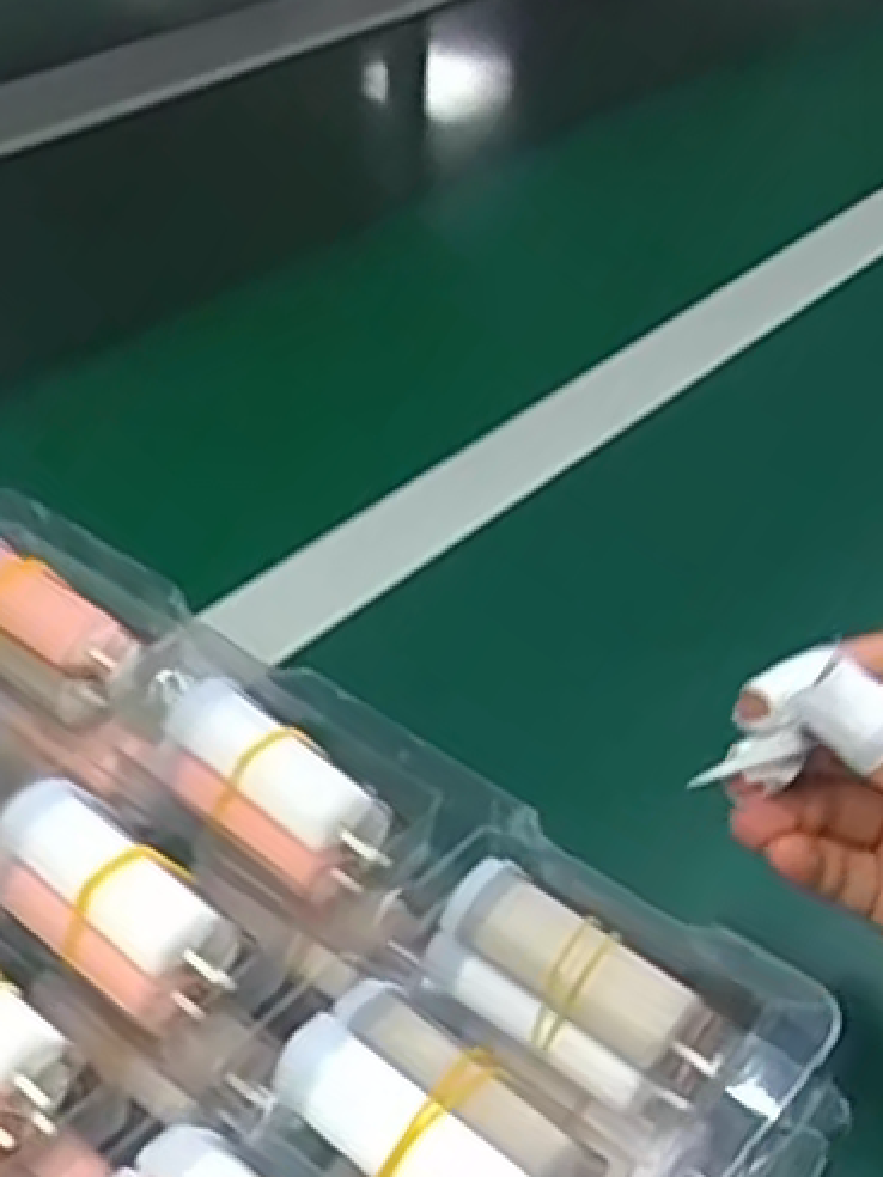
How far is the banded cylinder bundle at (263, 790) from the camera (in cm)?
36.1
